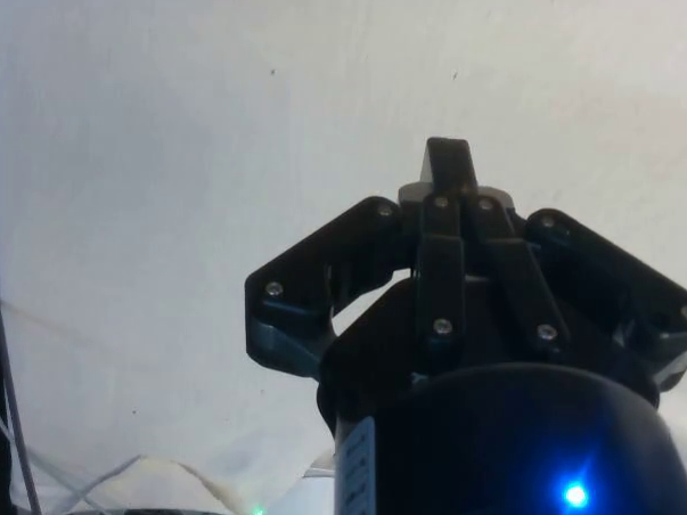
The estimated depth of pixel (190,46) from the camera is 16.8 in.
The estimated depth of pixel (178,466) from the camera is 29.6 in.
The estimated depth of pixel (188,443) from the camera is 28.7 in.
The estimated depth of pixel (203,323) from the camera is 23.7 in.
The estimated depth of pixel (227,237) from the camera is 21.0 in.
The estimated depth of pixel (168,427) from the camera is 28.0 in.
